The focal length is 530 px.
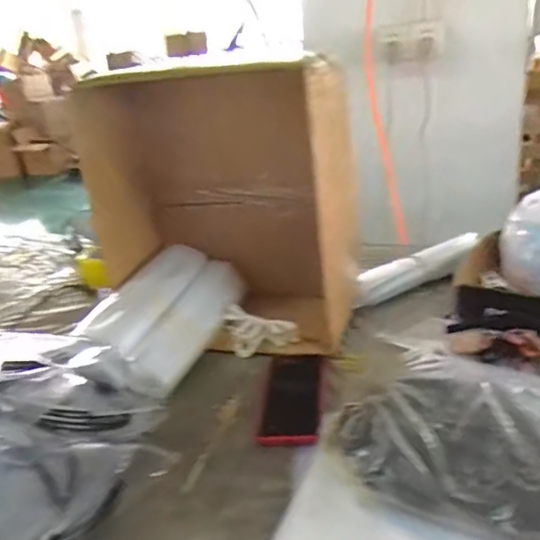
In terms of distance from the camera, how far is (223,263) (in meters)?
0.881

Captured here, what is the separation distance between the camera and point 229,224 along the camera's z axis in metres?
0.874

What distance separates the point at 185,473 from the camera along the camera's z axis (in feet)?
1.881

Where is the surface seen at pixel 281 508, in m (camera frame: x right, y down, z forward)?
(0.011, 0.229, 0.512)

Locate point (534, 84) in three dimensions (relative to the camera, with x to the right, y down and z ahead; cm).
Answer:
(106.4, -74.3, 213.7)

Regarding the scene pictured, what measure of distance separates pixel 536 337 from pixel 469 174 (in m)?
0.937

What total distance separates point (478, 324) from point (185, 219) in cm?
48.3

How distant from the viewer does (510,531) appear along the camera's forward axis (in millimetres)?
434

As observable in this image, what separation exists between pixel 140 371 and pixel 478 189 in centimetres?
119.1

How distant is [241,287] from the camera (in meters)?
0.896

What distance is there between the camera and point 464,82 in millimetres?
1432

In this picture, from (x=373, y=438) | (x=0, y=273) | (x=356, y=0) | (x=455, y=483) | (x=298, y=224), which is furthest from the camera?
(x=356, y=0)

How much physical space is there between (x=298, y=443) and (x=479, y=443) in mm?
191

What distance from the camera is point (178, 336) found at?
790mm

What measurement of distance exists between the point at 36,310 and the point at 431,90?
112.7cm

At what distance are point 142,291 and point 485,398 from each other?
484mm

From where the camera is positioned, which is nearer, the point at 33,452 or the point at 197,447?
the point at 33,452

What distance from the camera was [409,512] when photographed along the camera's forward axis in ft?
1.562

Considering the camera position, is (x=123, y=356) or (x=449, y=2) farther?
(x=449, y=2)

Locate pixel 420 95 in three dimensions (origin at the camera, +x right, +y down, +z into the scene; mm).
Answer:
(406, -470, 1438)

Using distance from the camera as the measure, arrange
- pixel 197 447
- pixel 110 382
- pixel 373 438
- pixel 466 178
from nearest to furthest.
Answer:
pixel 373 438
pixel 197 447
pixel 110 382
pixel 466 178

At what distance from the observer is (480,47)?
1394mm
